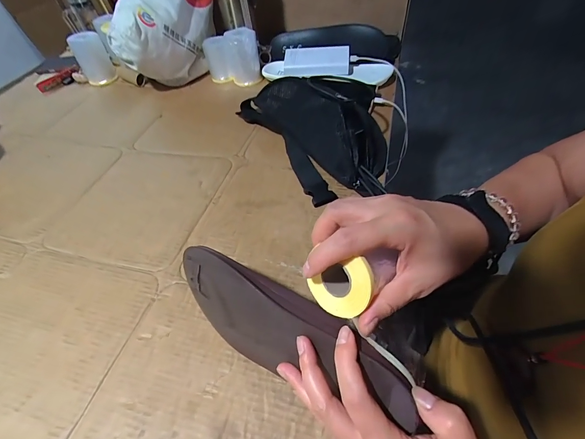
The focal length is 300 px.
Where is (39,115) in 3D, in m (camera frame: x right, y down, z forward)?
(-0.598, -0.247, 0.709)

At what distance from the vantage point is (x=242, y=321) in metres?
0.294

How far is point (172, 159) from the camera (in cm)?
56.0

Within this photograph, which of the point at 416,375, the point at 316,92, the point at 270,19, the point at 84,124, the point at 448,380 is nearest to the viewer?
the point at 448,380

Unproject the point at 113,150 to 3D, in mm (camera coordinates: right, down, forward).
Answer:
(-355, -138, 597)

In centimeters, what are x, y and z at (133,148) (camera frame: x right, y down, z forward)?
(-31.4, -14.1, 59.4)

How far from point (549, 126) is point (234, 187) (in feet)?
6.441

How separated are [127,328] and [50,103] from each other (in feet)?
2.283

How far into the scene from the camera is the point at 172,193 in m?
0.488

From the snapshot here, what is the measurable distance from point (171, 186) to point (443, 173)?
5.129ft

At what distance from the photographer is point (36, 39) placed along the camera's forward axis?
1.695 metres

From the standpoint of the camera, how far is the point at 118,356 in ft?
1.077

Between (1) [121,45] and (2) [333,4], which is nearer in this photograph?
(1) [121,45]

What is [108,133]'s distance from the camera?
2.056 feet

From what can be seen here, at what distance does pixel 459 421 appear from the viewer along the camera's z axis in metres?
0.187

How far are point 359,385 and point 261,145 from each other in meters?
0.445

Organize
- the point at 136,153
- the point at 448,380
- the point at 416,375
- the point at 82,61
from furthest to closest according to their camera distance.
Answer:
the point at 82,61 → the point at 136,153 → the point at 416,375 → the point at 448,380

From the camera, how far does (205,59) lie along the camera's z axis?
736mm

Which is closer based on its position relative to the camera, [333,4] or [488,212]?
[488,212]

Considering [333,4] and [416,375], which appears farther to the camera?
[333,4]

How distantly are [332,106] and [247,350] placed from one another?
0.362 meters

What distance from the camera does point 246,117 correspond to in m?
0.601

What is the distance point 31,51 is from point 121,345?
7.420 ft
